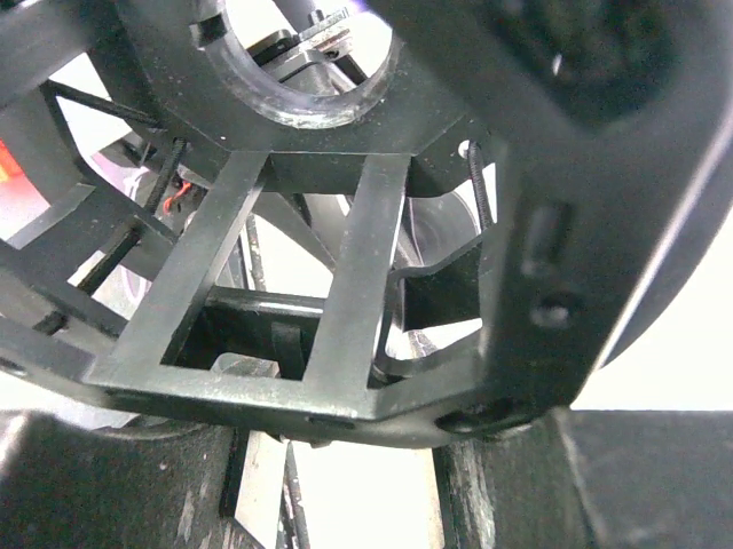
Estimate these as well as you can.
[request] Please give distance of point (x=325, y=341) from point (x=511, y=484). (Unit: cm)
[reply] About 4.0cm.
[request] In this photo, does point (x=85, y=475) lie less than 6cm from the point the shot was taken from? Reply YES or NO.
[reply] YES
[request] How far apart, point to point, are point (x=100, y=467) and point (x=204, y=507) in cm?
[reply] They're about 0.8cm apart.
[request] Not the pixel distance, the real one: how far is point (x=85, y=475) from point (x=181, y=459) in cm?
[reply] It's about 0.8cm.
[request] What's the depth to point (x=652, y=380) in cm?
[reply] It's roughly 29.1cm from the lens.
